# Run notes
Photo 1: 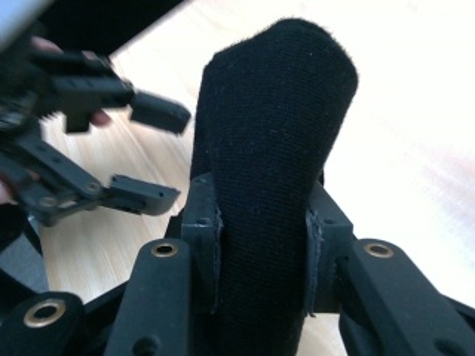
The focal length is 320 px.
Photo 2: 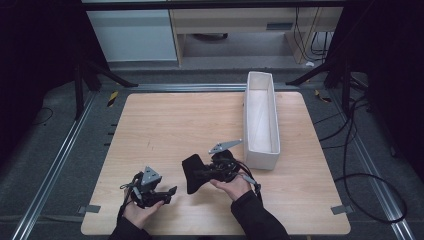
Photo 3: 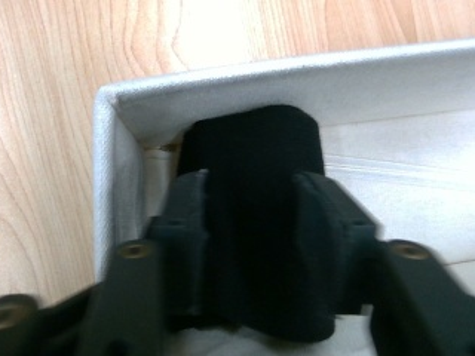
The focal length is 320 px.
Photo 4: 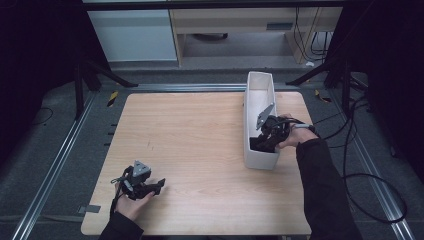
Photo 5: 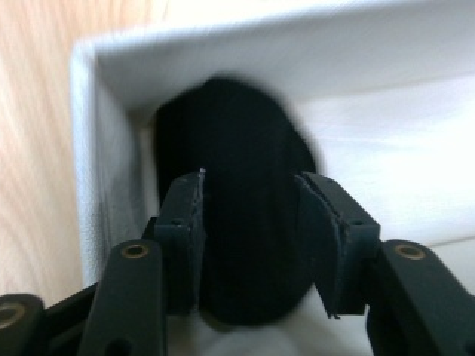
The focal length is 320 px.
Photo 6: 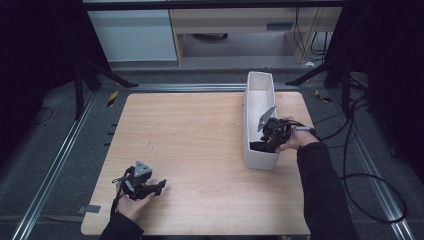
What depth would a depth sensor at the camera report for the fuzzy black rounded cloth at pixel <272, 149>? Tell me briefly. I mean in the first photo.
7.6 centimeters from the camera.
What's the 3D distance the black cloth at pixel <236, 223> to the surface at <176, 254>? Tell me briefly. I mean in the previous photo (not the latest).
Just about 9.8 centimeters.
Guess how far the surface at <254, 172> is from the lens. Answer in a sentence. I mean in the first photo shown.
I'd say 7.8 centimeters.
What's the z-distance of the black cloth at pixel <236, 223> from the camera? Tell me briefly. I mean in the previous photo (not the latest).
Close to 17.1 centimeters.
